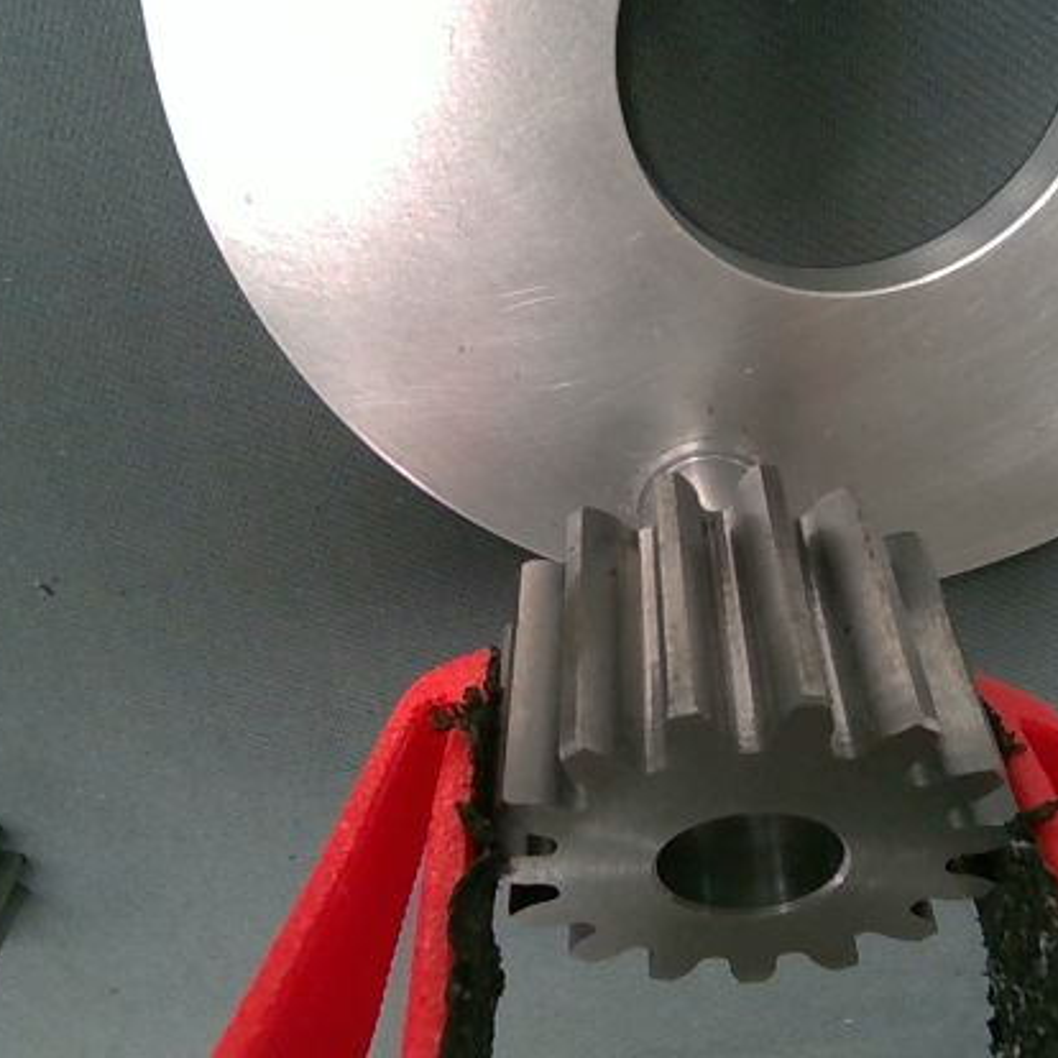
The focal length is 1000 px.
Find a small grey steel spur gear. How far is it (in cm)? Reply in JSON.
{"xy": [755, 765], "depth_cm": 7.2}
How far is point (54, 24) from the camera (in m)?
0.094
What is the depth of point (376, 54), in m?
0.091
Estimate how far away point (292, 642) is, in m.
0.135
